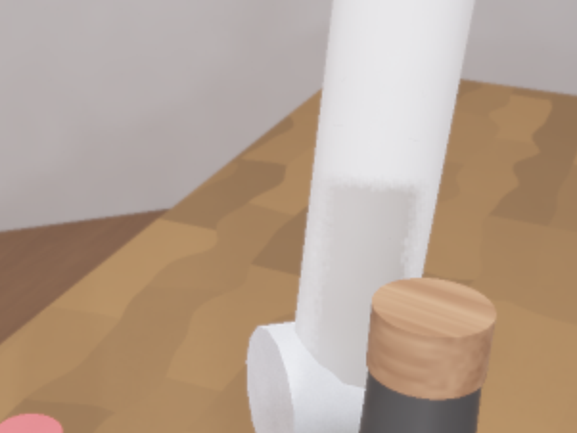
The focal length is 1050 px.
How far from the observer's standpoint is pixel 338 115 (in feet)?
1.207

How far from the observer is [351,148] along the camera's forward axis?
0.368 m

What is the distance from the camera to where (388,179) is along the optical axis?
0.370m

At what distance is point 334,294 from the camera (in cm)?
39.8

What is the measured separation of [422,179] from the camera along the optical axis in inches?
14.78

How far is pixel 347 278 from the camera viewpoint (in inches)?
15.47
